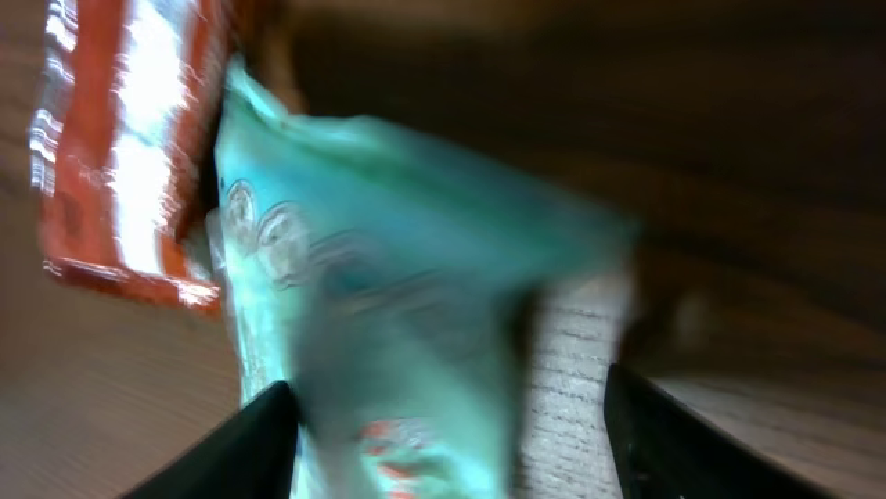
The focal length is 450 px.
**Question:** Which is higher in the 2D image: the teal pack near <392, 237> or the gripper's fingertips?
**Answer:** the teal pack near <392, 237>

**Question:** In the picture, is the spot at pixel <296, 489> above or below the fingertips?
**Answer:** below

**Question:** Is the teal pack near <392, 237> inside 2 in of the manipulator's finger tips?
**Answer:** yep

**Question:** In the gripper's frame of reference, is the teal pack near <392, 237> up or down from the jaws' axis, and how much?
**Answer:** 1.4 in up

